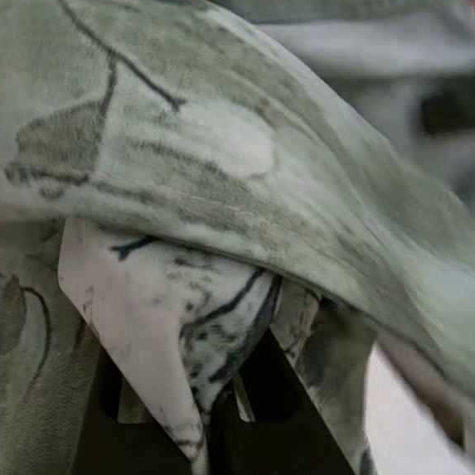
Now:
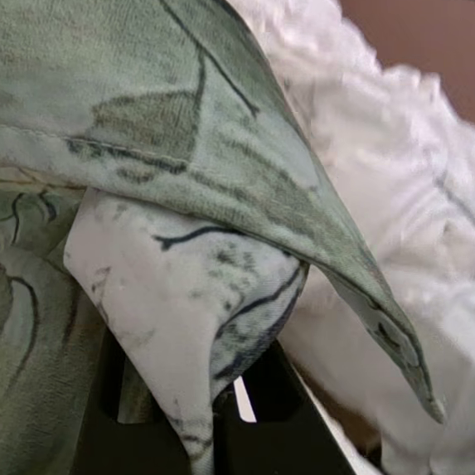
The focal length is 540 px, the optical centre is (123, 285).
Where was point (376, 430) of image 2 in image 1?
[462, 422]
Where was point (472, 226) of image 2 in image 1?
out of view
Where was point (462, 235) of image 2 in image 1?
out of view
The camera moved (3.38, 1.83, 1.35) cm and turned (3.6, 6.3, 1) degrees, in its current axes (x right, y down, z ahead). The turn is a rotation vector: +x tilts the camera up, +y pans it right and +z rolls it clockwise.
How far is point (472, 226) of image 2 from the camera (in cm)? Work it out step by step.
In image 1: out of view, so can't triangulate
Depth: about 96.9 cm
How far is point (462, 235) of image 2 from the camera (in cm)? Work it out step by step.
In image 1: out of view, so can't triangulate
Depth: about 94.2 cm
